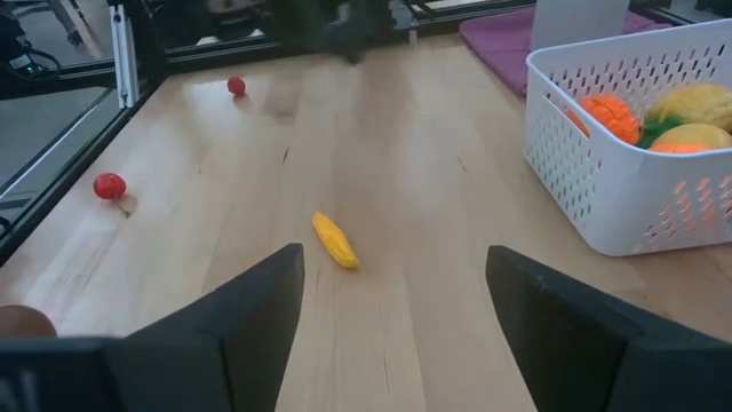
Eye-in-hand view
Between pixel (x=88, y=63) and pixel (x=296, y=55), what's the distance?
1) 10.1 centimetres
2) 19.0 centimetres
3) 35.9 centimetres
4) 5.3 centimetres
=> 3
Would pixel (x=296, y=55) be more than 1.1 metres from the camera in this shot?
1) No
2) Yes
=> 1
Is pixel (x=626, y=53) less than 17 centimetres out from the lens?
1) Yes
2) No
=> 2
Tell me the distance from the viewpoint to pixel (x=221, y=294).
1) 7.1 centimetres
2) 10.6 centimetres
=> 1
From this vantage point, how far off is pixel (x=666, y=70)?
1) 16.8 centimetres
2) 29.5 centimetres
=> 2
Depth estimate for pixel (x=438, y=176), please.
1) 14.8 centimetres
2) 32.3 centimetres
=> 2
